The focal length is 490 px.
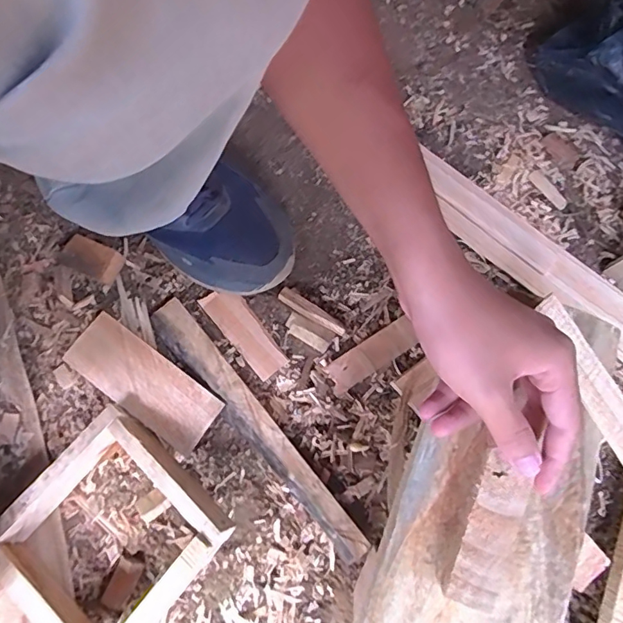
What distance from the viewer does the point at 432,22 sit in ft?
1.874

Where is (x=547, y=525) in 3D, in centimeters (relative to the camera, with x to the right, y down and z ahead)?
(15.3, 13.9, 31.5)

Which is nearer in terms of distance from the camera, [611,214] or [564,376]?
[564,376]

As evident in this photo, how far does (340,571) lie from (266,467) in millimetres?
107

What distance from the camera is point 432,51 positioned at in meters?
0.558

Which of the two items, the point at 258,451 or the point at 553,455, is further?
the point at 258,451

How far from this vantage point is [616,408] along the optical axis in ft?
1.116

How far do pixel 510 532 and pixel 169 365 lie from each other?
12.17 inches

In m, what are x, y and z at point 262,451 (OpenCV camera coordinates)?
(-0.044, 0.125, 0.435)

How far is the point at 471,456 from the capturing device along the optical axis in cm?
32.7

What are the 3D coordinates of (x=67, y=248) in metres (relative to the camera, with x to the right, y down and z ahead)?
(-0.238, -0.062, 0.474)

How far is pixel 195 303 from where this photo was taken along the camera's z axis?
47.7 centimetres

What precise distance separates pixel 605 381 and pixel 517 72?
0.383 metres

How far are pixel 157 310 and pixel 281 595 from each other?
0.276 meters

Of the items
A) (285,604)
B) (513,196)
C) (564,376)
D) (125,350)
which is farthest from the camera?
(513,196)

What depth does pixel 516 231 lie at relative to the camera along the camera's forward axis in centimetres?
47.9

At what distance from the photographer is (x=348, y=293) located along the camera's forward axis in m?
0.480

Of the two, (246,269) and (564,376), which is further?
(246,269)

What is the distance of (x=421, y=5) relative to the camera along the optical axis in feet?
1.885

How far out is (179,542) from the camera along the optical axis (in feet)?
1.387

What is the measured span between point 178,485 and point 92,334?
170 millimetres

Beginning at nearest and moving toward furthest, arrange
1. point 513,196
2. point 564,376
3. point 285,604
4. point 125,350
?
point 564,376 → point 285,604 → point 125,350 → point 513,196

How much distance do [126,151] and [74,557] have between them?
0.398 m
